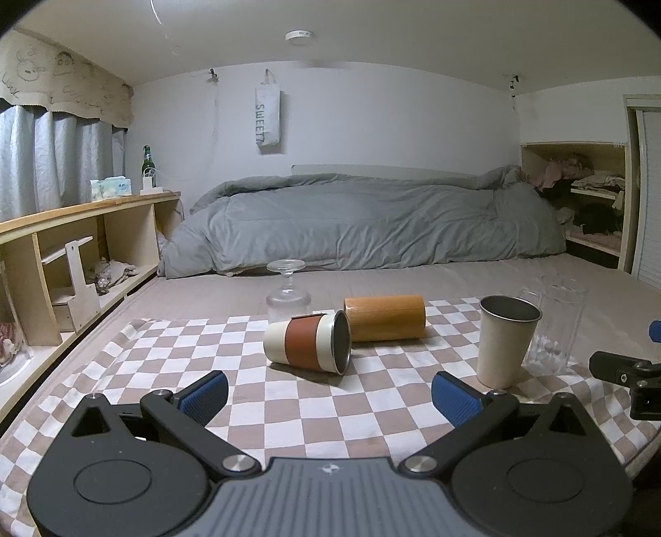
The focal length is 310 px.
Can you tell me which is farther away, the checkered cloth at (165, 371) or the point at (508, 103)? Use a full sentence.
Answer: For the checkered cloth at (165, 371) versus the point at (508, 103), the deeper object is the point at (508, 103).
please estimate depth for the metal cup at (506, 340)
Use a full sentence.
Answer: From the lens, the metal cup at (506, 340) is about 0.314m away.
What depth does the camera see the brown sleeve at (307, 345) at? Use a full sentence.
Answer: The brown sleeve at (307, 345) lies at roughly 0.378m from the camera.
At what distance from the camera does the grey duvet at (364, 218) appear? Use a full sentence.
Answer: The picture puts the grey duvet at (364, 218) at a depth of 1.182m.
Tell me the distance from the viewpoint to the wooden cup at (386, 317). Use a full sentence.
Answer: The z-distance from the camera to the wooden cup at (386, 317) is 0.451m.
Distance from camera to the point at (387, 158): does it exceed 2m?
Answer: no
Depth to the point at (189, 169), please. Use a full sentence.
Answer: The estimated depth of the point at (189, 169) from the camera is 1.296m.
